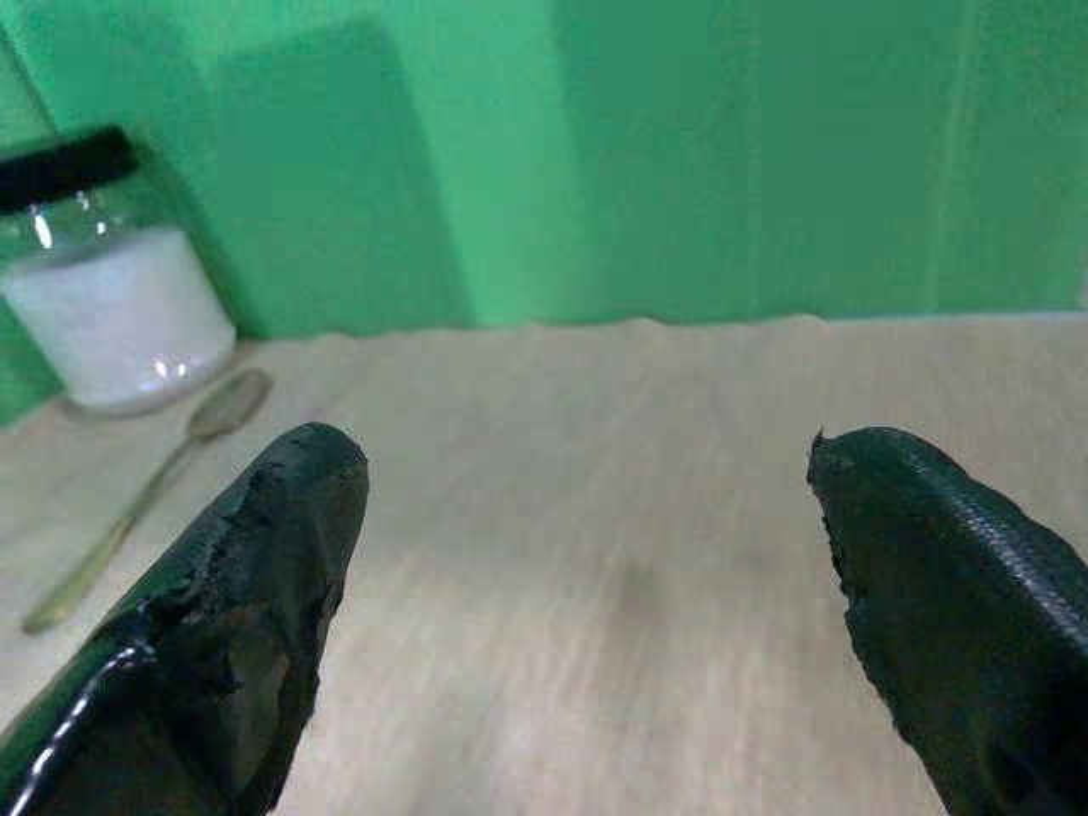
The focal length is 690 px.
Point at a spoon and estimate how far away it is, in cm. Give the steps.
Location: (143, 493)
Opposite edges: (23, 630), (261, 371)
Apparent span = √((261 − 23)² + (630 − 371)²) = 352 px
Real span ≈ 19.2 cm
Distance = focal length × real span / apparent span = 690 × 19.2 / 352 = 37.6 cm
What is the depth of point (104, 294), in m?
0.405
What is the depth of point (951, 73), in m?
0.273
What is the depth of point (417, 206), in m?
0.393
